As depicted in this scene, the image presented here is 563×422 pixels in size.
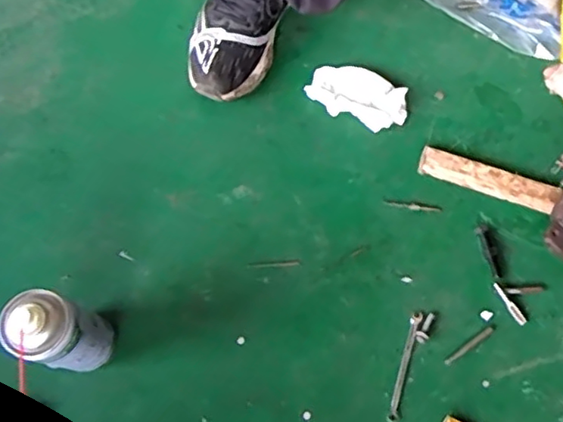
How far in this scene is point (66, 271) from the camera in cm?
74.8

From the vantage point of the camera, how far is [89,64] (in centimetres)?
84.0

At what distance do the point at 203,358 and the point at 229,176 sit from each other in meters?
0.232

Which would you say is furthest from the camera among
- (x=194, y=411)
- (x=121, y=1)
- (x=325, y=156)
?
(x=121, y=1)

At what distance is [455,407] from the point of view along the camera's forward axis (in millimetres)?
686

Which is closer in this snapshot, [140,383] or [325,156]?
[140,383]

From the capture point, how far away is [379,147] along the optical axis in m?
0.789

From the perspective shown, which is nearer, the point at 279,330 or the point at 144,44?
the point at 279,330

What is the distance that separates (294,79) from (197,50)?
134 mm

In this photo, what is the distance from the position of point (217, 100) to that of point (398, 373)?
41.1cm

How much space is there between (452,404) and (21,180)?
598mm

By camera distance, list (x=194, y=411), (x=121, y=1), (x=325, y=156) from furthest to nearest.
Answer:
(x=121, y=1) → (x=325, y=156) → (x=194, y=411)

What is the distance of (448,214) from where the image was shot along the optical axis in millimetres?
766

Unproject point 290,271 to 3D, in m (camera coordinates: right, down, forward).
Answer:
(0.011, 0.074, 0.744)

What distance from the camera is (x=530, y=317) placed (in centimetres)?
72.1

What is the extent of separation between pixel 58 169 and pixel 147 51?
20.4cm

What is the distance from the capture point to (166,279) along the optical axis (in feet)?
2.421

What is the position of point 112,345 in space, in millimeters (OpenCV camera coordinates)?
(-195, 156, 711)

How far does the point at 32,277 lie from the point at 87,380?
145 mm

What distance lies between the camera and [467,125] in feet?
2.646

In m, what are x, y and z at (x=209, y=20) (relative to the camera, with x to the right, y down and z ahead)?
(-0.094, -0.248, 0.798)

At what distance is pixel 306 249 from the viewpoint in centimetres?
75.4

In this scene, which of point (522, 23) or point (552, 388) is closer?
point (552, 388)
